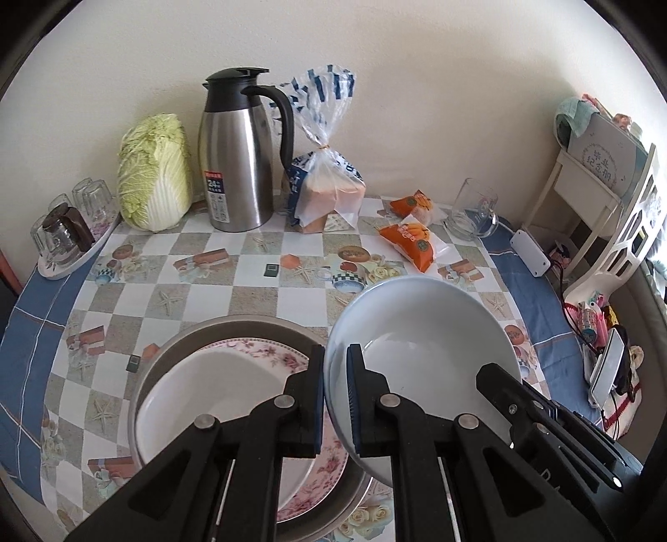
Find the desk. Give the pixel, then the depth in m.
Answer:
[250, 267], 0.370 m

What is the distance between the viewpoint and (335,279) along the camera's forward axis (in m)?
0.376

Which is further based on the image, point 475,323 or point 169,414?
point 169,414

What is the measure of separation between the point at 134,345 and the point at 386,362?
1.061 feet

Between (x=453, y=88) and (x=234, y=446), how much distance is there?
1.953 feet

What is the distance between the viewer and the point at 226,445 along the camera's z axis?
0.063 m

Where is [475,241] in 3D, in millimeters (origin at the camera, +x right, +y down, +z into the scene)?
(313, -99, 494)

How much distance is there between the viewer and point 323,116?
0.306 m

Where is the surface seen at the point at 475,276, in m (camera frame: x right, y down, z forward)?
(0.263, -0.019, 0.420)

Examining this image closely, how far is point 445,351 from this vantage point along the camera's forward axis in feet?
0.490

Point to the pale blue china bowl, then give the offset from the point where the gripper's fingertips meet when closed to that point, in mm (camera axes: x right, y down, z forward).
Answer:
(421, 329), offset (55, -8, 21)

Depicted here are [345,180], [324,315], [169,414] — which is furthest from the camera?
[345,180]

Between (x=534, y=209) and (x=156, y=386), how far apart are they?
87.9cm

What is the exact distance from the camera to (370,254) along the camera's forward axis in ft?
1.373

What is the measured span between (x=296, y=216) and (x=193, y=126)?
0.984ft

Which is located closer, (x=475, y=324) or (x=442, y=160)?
(x=475, y=324)

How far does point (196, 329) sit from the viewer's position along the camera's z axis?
0.235m

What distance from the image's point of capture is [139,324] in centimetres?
28.2

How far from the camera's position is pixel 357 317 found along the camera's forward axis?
0.131 m
